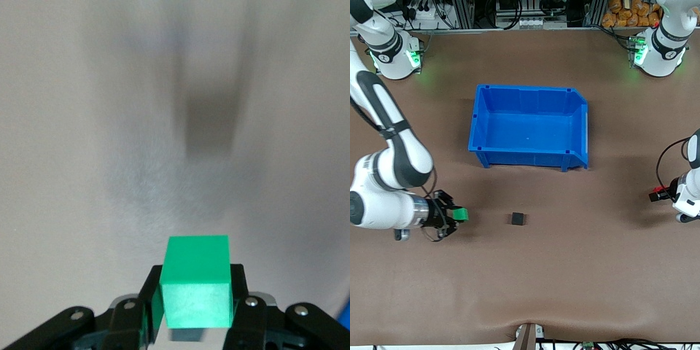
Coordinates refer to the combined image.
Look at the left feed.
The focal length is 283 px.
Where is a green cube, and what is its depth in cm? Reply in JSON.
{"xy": [196, 289], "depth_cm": 13.5}
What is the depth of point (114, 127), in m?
0.204
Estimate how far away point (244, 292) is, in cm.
12.7
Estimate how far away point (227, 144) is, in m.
0.220
